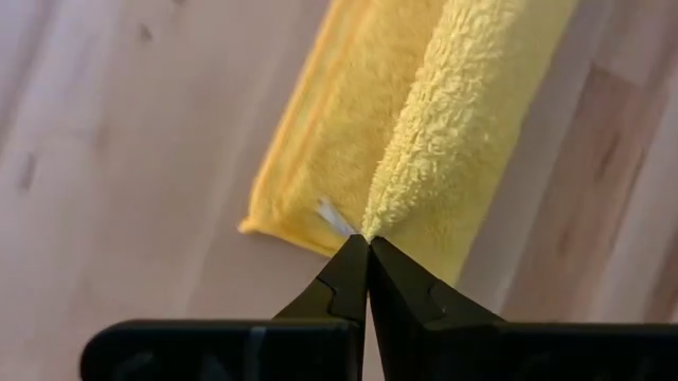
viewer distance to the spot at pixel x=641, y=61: 15.5 cm
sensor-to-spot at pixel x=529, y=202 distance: 15.3 cm
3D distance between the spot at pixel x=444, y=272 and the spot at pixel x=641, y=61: 13.3 cm
